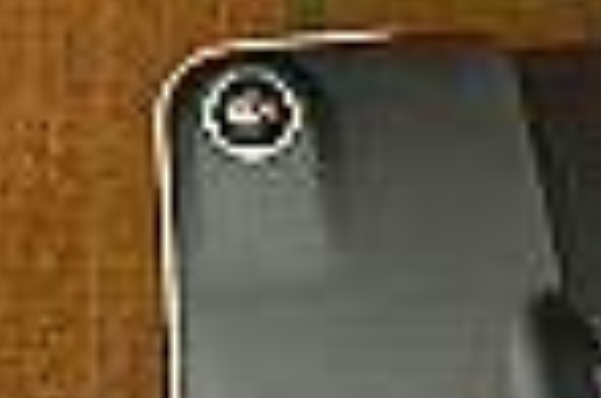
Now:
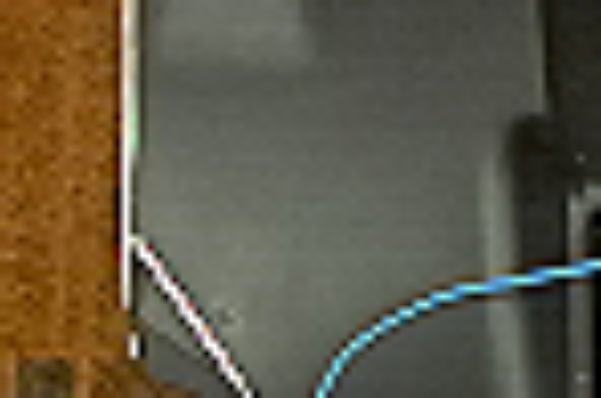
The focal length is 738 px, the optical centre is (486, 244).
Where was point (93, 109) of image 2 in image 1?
[115, 268]
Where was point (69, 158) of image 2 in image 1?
[94, 318]
